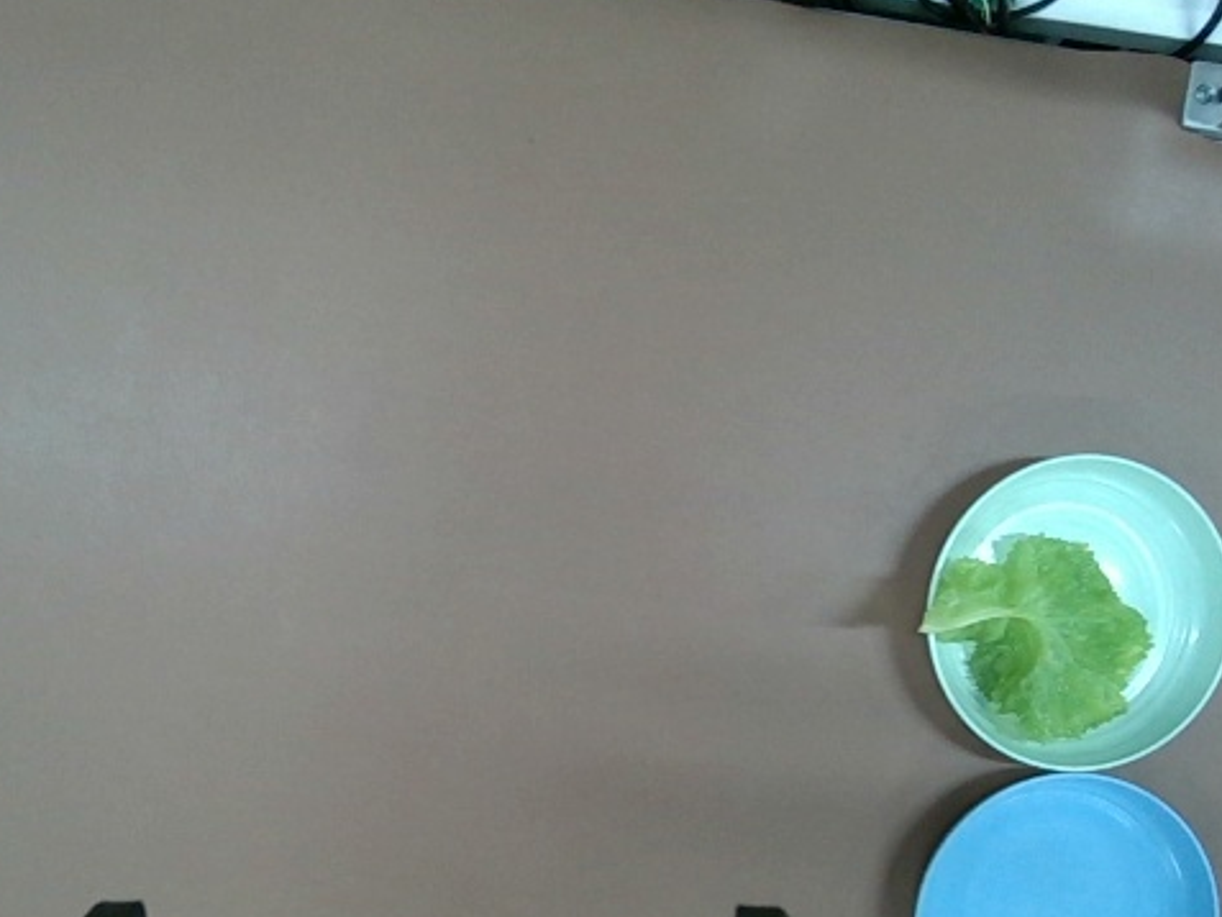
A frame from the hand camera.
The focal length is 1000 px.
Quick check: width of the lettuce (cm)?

13

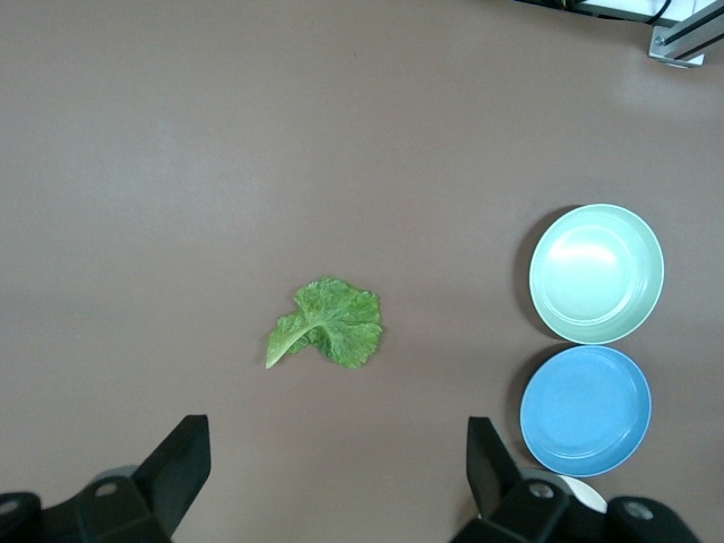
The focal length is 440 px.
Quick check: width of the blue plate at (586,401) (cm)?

20

